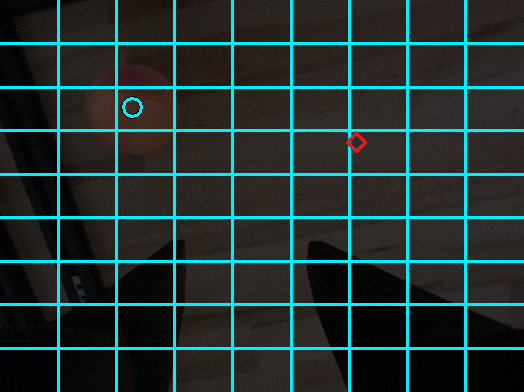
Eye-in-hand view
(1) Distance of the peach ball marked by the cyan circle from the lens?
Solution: around 18.7 cm
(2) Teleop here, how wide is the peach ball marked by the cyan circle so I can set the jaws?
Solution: around 5.1 cm
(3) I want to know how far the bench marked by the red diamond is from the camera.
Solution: around 23.8 cm
